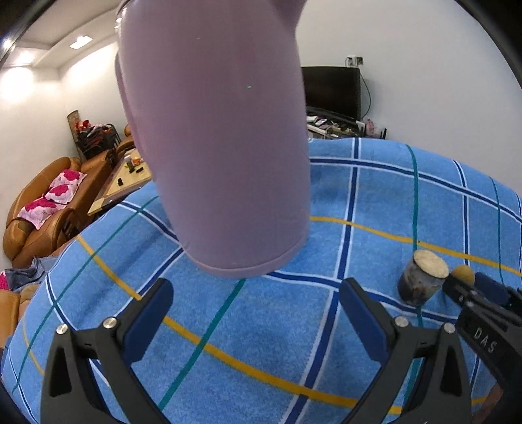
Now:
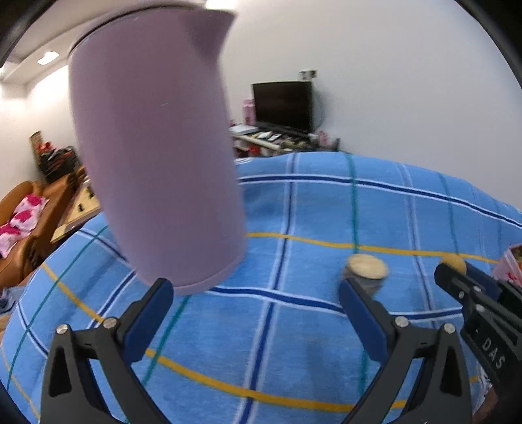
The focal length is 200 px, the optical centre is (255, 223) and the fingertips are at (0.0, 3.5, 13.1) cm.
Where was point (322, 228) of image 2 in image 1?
[385, 219]
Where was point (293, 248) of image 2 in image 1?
[356, 236]
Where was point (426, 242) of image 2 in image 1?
[476, 247]
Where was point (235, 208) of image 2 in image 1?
[303, 188]
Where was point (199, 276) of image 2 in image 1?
[257, 258]
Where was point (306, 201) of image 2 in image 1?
[369, 188]
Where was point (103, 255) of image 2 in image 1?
[148, 229]
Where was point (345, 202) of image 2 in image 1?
[407, 194]
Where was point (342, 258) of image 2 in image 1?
[404, 252]
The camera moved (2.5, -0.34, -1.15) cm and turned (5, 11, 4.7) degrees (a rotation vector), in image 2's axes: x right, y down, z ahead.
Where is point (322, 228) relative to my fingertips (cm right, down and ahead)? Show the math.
Same point in image 1: (385, 219)
Lens distortion: too large to triangulate
Estimated depth ≈ 21.4 cm
Right of the camera ≈ 7.5 cm
Down from the camera ≈ 0.6 cm
From the fingertips = (right, down, depth) − fingertips = (7.5, 0.6, 21.4) − (0.0, 3.5, 13.1) = (7.5, -2.9, 8.3) cm
If I closed now, would that point be between the fingertips? no
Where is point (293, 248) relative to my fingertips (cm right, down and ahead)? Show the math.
Same point in image 1: (356, 236)
Lens distortion: too large to triangulate
Estimated depth ≈ 20.0 cm
Right of the camera = (x − centre x) × depth / focal length = (293 − 255) × 20.0 / 200 = 3.8 cm
Down from the camera = (y − centre y) × depth / focal length = (248 − 223) × 20.0 / 200 = 2.5 cm
From the fingertips = (right, down, depth) − fingertips = (3.8, 2.5, 20.0) − (0.0, 3.5, 13.1) = (3.8, -1.0, 6.9) cm
If I closed now, would that point be between the fingertips? no
